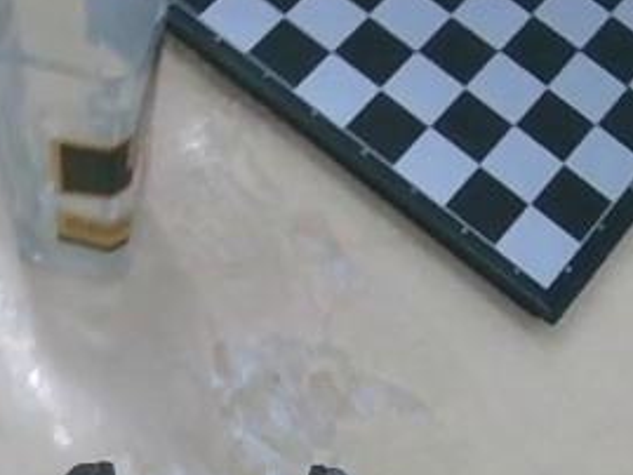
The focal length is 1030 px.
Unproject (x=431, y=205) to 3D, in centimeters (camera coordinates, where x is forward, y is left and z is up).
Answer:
(57.7, -6.2, 1.6)

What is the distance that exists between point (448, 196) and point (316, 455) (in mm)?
162

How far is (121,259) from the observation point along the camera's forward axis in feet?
1.716

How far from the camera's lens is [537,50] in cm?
63.5

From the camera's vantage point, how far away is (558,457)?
0.547 meters

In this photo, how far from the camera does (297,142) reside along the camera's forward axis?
601 millimetres

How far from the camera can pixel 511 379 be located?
0.561m

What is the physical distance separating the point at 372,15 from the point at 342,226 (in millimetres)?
131

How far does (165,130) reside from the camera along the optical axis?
1.933 feet

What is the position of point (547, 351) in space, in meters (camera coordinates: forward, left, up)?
(0.573, -0.126, -0.064)

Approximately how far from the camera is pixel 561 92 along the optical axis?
0.625 meters

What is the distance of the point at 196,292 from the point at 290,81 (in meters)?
0.135

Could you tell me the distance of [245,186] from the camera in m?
0.583

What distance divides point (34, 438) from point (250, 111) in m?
0.227

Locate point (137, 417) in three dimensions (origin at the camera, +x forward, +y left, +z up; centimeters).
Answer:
(51.3, 9.2, -9.2)

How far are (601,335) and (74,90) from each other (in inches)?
13.29

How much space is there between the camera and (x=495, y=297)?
0.581 metres
